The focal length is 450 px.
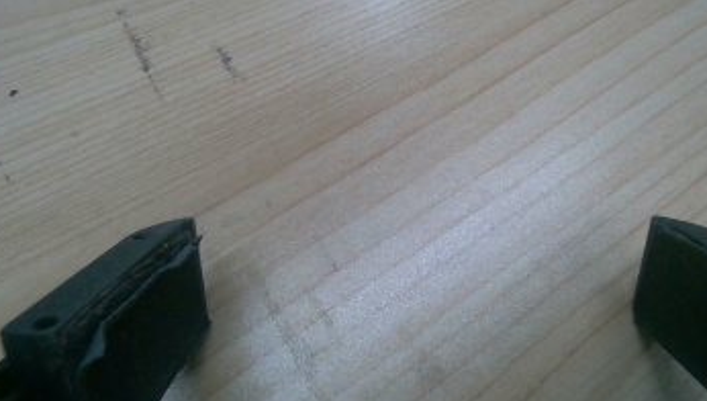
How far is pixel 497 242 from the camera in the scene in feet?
0.34

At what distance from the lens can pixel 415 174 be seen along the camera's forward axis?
11.2 cm

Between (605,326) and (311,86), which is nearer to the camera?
(605,326)

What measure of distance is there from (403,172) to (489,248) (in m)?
0.03

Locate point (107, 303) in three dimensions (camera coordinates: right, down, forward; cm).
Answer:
(-3.4, 1.4, 6.2)

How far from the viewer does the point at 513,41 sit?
0.432 ft

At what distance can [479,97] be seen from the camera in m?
0.12

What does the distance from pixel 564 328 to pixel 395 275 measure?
0.04 m

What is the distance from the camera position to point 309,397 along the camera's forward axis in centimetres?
9.0

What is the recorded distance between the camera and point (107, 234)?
0.11 meters

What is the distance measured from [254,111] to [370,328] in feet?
0.22

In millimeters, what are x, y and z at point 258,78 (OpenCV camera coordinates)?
(-27, -35, 129)

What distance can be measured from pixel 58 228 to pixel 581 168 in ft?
0.43

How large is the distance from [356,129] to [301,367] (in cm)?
6.1

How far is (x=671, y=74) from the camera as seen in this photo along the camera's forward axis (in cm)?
12.4

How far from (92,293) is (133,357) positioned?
11 millimetres

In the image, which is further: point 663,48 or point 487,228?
point 663,48

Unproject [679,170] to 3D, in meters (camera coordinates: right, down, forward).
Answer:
(0.084, -0.008, 0.110)

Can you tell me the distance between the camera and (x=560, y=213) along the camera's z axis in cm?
10.6

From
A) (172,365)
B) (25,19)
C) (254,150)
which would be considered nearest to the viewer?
(172,365)

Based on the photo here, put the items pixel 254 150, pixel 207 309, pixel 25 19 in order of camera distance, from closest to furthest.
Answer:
pixel 207 309 < pixel 254 150 < pixel 25 19

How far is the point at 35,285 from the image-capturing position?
10.4cm

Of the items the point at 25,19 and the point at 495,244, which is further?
the point at 25,19
